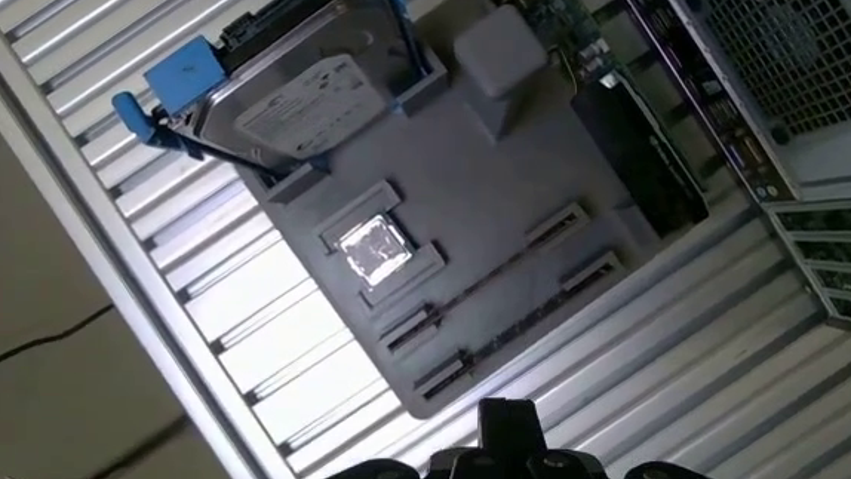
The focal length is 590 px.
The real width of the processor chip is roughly 3.7 centimetres.
